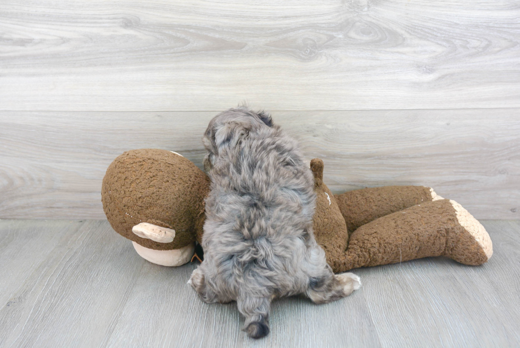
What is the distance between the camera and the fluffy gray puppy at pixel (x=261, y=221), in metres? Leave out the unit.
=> 0.553
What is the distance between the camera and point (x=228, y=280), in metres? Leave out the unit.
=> 0.558
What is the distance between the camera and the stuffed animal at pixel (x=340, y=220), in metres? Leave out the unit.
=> 0.687
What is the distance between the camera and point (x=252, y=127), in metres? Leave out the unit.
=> 0.613
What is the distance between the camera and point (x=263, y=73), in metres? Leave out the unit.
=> 0.729
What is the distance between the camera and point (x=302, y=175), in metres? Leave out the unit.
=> 0.602
